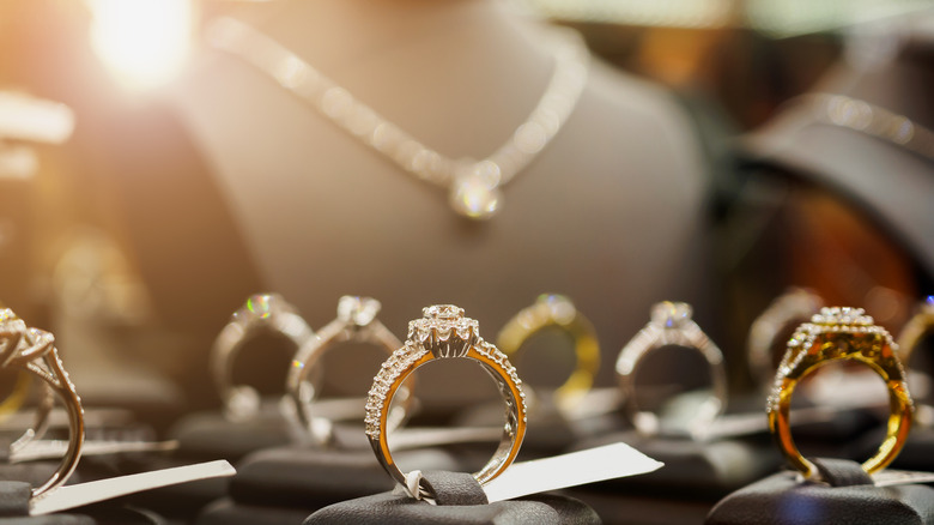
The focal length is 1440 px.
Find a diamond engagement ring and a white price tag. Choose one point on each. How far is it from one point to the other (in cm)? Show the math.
Diamond engagement ring: at (444, 345), depth: about 19.0 cm
White price tag: at (125, 487), depth: about 17.9 cm
Offset in the image plane: about 4.3 cm
Depth offset = 19.0 - 17.9 = 1.1 cm
Total distance = sqrt(offset in the image plane^2 + depth offset^2) = sqrt(4.3^2 + 1.1^2) = 4.4 cm
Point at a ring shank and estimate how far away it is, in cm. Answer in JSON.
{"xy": [508, 428], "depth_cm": 20.1}
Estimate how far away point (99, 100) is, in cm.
28.9
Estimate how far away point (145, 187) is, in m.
0.288
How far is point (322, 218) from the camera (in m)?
0.291
